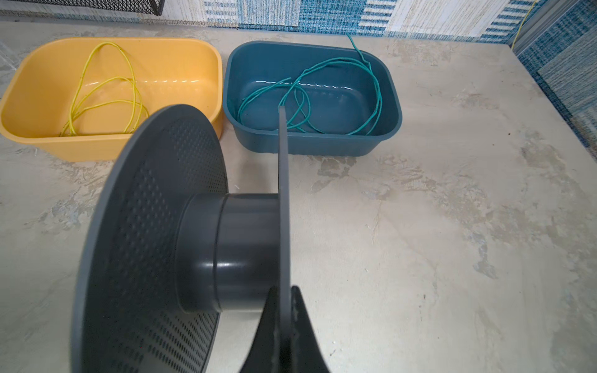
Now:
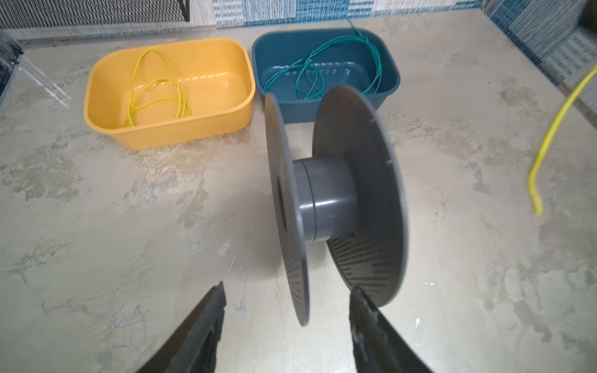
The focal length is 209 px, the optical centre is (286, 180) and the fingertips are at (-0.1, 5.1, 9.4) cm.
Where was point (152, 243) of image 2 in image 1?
[58, 286]
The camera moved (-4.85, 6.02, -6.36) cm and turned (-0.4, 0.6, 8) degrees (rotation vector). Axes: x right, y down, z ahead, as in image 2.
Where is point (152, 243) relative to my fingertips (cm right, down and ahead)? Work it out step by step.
In image 1: (58, 286)
Lens distortion: small
Corrected for the turn = (58, 286) rotated by (0.4, -0.6, -8) degrees = (71, 316)
Shift in x = 71 - 152 = -81 px
Pixels from centre = 71 - 286 = -215 px
Depth = (focal length * move right - pixels from centre * move ahead) / shift = (209 * (-4.85) - (-215) * (-6.36)) / (-81) = (-1013.65 - 1367.4) / (-81) = -2381.05 / (-81) = 29.4 cm
Right of the camera: about -18.8 cm
Down from the camera: about 8.3 cm
From the fingertips = (right, down, depth) - fingertips = (-18.8, 8.3, 29.4) - (-0.1, 5.1, 9.4) = (-18.7, 3.2, 20.0) cm
Between the fingers? no
